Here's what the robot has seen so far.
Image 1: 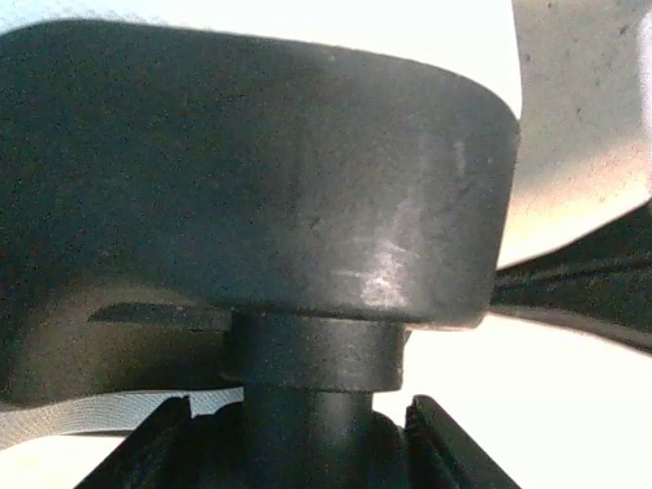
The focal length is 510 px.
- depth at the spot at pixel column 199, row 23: 61mm
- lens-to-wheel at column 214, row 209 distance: 61mm
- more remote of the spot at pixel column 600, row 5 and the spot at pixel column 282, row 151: the spot at pixel column 600, row 5
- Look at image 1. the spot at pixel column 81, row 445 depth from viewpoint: 238mm
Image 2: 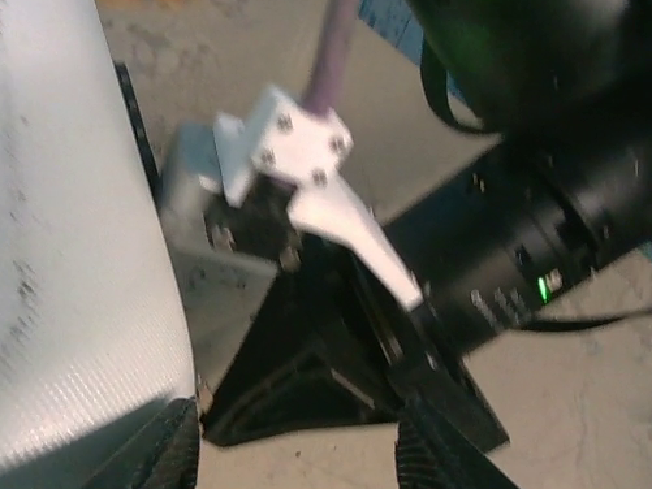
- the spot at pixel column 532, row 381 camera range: 402mm
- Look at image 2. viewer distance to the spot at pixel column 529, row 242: 160mm
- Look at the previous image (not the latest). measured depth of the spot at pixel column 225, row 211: 61mm
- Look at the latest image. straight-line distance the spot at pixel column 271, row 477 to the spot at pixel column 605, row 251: 216mm
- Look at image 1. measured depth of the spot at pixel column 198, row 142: 61mm
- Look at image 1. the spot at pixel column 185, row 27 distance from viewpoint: 61mm
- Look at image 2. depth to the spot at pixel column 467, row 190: 171mm
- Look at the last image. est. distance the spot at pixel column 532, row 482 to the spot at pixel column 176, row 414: 337mm
